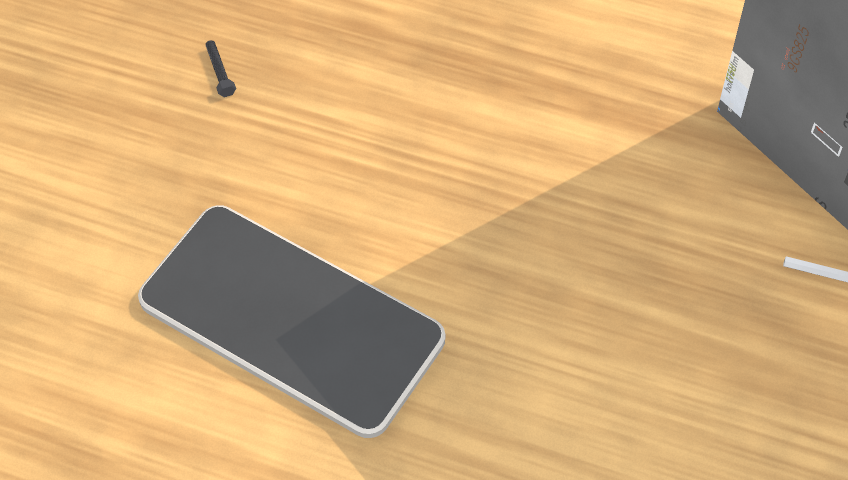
camera range to the point at 735,9: 90.1 centimeters
the phone at 293,320 depth value: 78.5 centimeters
depth at the point at 204,107: 86.9 centimeters
